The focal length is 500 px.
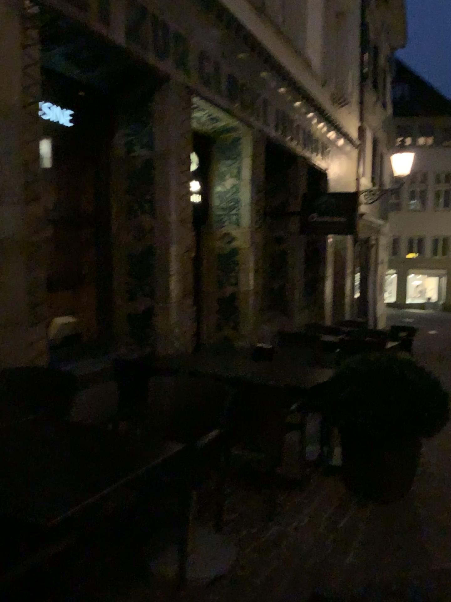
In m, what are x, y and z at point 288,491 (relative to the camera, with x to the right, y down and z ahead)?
(0.41, 1.25, 3.19)

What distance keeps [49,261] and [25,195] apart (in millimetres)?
1661

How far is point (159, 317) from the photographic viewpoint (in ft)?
14.0

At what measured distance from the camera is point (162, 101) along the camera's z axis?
13.6 feet

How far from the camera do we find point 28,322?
9.71 feet

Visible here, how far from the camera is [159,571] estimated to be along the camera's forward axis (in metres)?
2.18

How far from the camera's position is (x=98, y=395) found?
12.7ft

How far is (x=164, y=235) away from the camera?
13.8ft

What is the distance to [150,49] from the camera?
13.0 ft

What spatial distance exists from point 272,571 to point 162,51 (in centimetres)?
385

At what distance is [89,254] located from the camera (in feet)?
14.8

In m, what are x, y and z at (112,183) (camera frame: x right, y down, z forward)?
(-0.96, -0.95, 4.29)

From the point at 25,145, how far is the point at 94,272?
1.81 meters

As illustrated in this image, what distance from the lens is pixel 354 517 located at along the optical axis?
2.91 meters

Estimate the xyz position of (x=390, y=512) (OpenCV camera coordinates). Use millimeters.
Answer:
(987, 1302, 2992)
